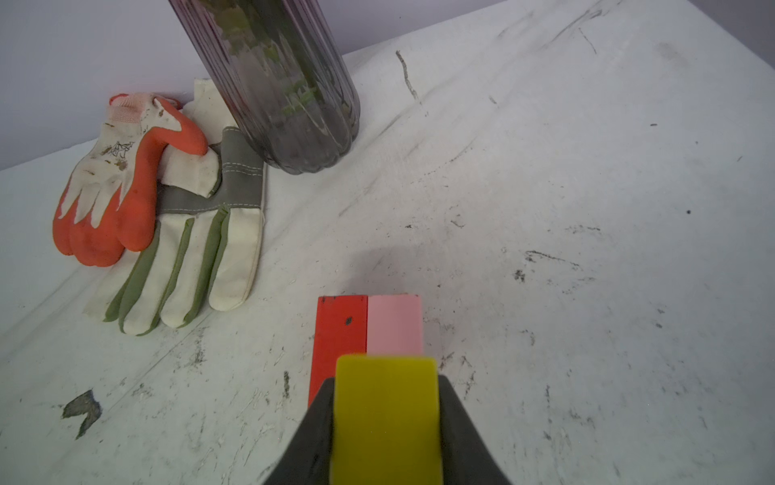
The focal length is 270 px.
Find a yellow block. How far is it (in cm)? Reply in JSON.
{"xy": [386, 445], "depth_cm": 7.0}
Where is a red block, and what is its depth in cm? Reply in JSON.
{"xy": [340, 322], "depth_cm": 14.9}
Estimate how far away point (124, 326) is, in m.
0.204
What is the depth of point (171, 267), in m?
0.223
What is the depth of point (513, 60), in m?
0.264
